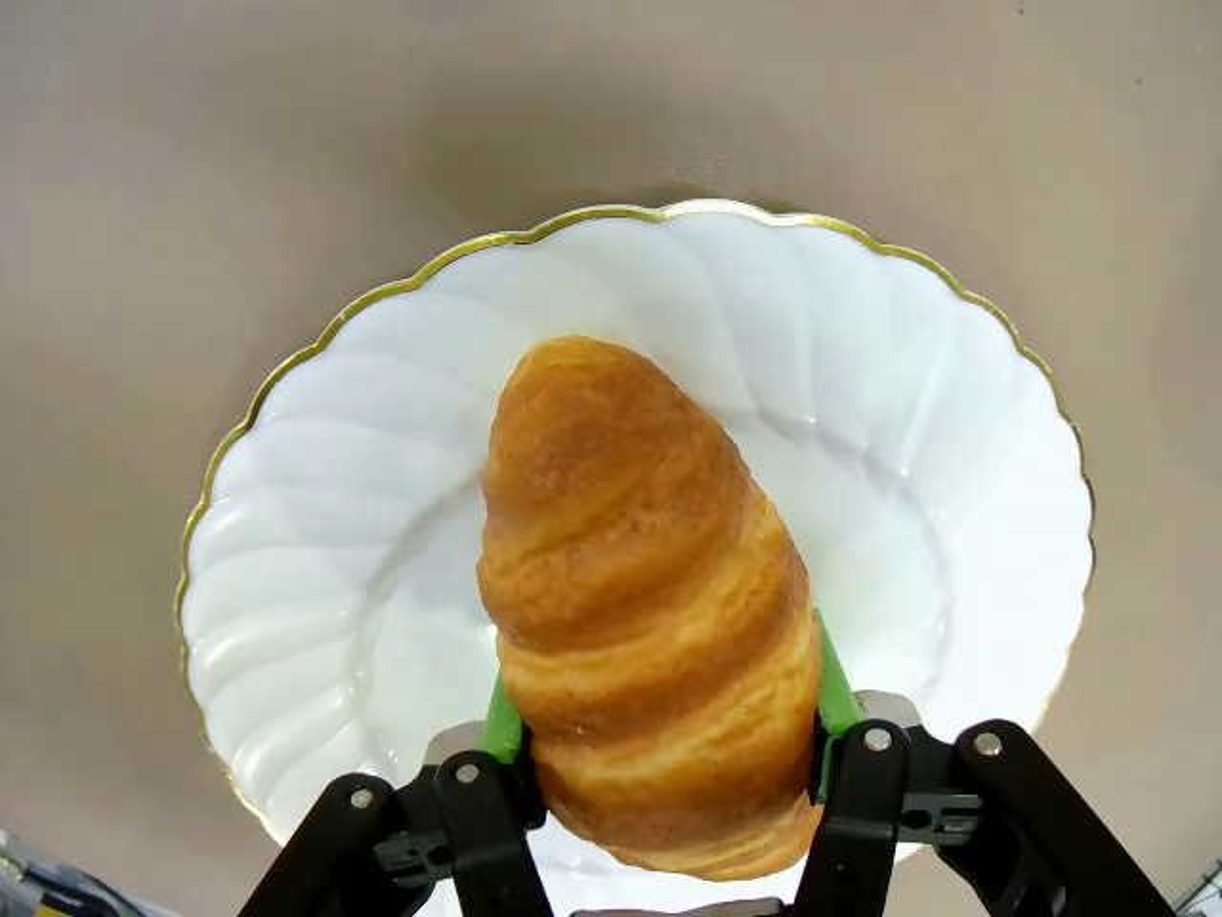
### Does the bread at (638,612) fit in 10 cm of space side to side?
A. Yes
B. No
A

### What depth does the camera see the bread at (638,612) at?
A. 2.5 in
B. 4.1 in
B

